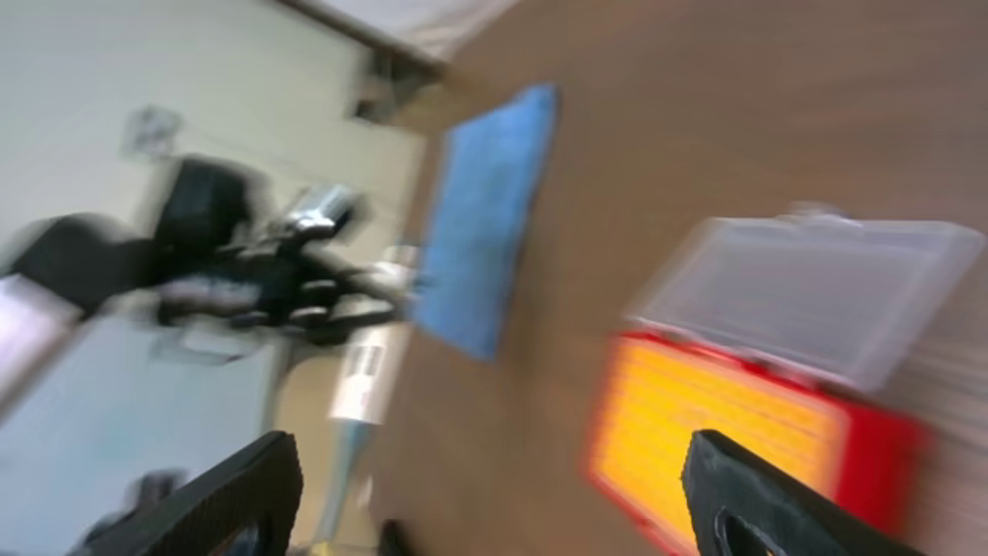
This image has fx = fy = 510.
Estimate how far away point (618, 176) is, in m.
0.425
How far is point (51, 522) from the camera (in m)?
1.307
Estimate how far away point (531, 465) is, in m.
0.435
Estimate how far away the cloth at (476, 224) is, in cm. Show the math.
True size ≈ 33.0 cm
Endpoints: (446, 342), (509, 100)
Size in the image = √((509 - 446)² + (342 - 100)²) = 250 px
Depth = focal length × true size / size in the image = 510 × 33.0 / 250 = 67.3 cm
